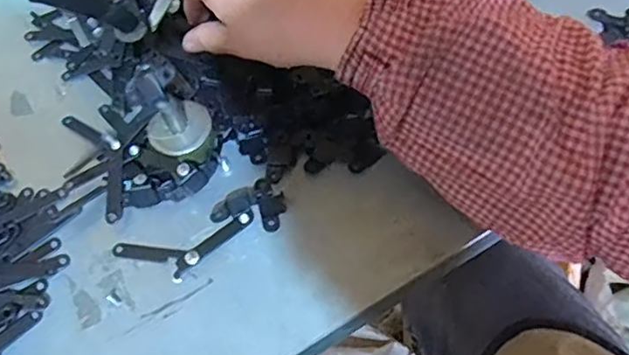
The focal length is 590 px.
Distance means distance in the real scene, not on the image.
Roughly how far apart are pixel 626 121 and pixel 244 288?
0.699 ft

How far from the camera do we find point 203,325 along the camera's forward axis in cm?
32.8

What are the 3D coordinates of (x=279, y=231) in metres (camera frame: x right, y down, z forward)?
(-0.021, 0.031, 0.351)

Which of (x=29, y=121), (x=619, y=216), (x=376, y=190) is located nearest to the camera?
(x=619, y=216)

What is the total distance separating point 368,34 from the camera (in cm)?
29.9

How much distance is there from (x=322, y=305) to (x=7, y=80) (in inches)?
10.67

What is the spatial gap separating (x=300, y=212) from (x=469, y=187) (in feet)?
0.33

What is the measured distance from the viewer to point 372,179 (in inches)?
14.24

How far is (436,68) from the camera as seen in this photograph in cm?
29.4

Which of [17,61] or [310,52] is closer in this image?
[310,52]

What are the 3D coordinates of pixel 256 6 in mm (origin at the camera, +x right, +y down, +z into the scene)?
(-31, -92, 316)

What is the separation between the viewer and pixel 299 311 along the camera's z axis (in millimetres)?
330

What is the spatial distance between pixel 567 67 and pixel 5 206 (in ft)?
1.08

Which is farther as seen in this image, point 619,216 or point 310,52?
point 310,52

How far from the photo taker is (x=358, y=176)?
364 mm

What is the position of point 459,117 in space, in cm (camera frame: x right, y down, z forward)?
(7.3, -3.0, 29.8)

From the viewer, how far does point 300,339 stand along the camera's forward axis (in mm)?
323

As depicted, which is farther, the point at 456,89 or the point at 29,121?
the point at 29,121

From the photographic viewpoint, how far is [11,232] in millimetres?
356

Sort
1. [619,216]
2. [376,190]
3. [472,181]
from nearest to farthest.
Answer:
[619,216] → [472,181] → [376,190]

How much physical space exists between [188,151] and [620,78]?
0.24m

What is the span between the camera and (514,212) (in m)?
0.31

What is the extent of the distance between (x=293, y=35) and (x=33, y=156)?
0.19 metres
